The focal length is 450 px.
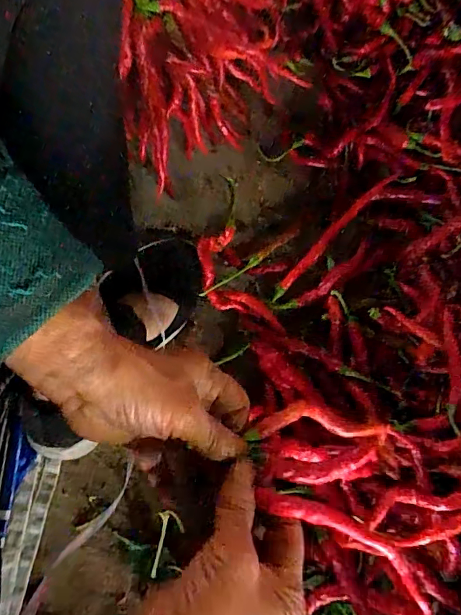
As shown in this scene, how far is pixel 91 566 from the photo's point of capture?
1.294 feet

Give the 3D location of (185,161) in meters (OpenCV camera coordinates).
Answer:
(-0.051, -0.164, 0.511)

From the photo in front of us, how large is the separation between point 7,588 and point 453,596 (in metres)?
0.358

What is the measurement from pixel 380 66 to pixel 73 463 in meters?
0.520

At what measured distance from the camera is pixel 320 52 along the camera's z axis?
1.674ft

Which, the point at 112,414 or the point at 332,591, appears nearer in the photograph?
the point at 112,414

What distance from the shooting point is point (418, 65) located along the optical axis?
1.533 feet

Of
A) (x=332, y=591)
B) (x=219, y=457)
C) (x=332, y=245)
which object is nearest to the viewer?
(x=219, y=457)

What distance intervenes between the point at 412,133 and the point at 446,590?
0.408 m

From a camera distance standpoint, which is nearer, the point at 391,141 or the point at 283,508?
the point at 283,508

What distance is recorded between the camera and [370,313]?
427 millimetres

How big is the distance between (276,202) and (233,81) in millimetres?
136

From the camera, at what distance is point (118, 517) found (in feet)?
1.317

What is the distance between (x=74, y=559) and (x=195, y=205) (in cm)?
36.0

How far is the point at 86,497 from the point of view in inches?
16.08

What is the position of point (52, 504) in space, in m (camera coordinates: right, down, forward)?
(-0.159, 0.176, 0.404)

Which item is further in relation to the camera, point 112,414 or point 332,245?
point 332,245

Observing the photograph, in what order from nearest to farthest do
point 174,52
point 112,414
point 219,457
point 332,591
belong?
point 112,414
point 219,457
point 332,591
point 174,52

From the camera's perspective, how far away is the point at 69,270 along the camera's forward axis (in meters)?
0.237

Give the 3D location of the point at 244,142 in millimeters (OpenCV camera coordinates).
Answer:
(16, -181, 498)

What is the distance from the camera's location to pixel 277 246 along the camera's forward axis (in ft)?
1.546

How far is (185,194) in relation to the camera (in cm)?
50.5

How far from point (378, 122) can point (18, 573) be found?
550mm
